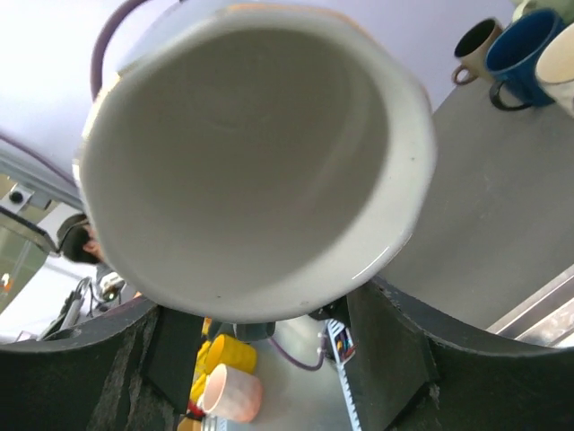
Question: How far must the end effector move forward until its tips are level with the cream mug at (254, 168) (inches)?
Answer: Approx. 0.3 in

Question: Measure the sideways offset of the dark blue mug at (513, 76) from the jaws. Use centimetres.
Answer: 28.4 cm right

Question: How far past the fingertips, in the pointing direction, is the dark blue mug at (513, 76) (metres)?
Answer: Approx. 0.328 m

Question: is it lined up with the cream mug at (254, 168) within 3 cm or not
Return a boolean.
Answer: False

